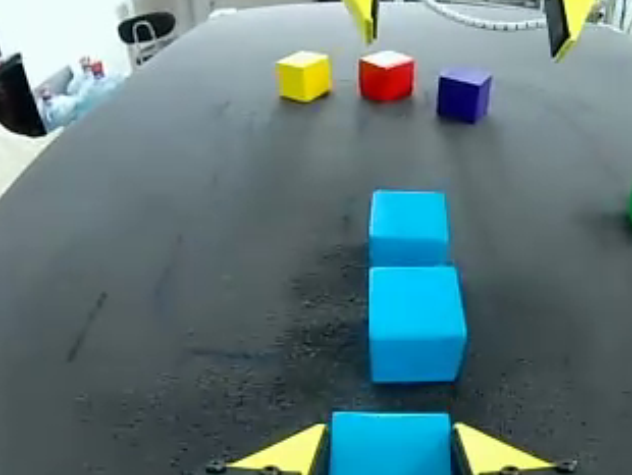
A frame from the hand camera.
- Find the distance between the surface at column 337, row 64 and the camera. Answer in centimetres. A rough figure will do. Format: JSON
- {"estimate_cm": 39}
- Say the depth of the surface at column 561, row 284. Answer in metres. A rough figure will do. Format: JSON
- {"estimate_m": 0.17}
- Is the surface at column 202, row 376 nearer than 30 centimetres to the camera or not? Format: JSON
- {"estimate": true}
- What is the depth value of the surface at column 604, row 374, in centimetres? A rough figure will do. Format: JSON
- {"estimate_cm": 13}
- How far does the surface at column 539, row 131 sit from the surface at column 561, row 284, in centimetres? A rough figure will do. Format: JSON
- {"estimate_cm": 15}
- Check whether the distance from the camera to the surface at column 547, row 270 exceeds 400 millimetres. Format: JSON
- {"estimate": false}
